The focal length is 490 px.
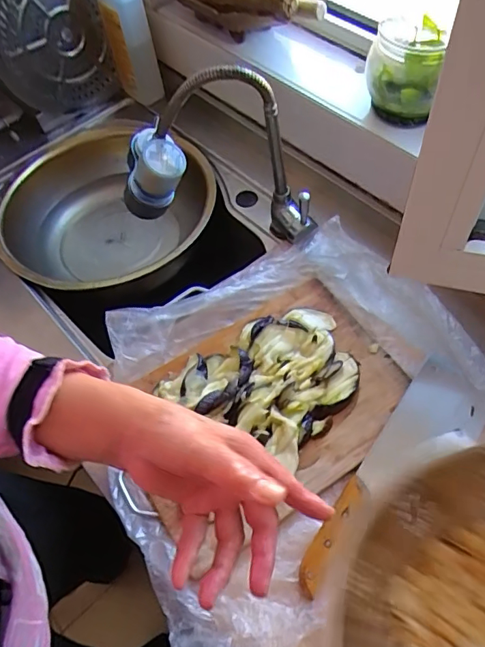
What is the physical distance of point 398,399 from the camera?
1.928 ft

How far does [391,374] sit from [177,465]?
368mm

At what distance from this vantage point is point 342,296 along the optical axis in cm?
66.7

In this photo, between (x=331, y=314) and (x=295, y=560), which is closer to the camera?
(x=295, y=560)

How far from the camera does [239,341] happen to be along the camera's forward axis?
0.633 meters

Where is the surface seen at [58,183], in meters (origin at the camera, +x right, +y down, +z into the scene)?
(-0.346, -0.265, 0.936)

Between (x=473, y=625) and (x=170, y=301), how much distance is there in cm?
47.9

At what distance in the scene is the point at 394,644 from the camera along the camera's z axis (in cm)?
30.8

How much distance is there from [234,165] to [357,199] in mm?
225

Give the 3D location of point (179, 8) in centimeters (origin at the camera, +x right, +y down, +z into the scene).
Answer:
(-10.1, -50.8, 78.9)

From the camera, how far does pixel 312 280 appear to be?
0.685 metres

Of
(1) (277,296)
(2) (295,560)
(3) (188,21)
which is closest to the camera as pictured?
(2) (295,560)

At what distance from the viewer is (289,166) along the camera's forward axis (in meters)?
0.807

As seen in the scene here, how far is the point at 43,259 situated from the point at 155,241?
208 millimetres

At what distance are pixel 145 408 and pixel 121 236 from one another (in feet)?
2.166

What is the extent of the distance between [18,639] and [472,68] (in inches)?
25.79

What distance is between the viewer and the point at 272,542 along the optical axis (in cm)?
35.2

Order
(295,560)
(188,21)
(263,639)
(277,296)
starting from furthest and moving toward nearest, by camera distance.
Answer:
1. (188,21)
2. (277,296)
3. (295,560)
4. (263,639)

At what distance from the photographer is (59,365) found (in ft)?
1.206

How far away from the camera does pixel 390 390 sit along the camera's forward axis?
0.595 metres

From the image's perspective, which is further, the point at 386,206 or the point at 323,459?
the point at 386,206

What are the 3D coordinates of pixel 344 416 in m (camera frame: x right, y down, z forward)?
(0.122, 0.111, 0.589)

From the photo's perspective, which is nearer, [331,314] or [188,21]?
[331,314]
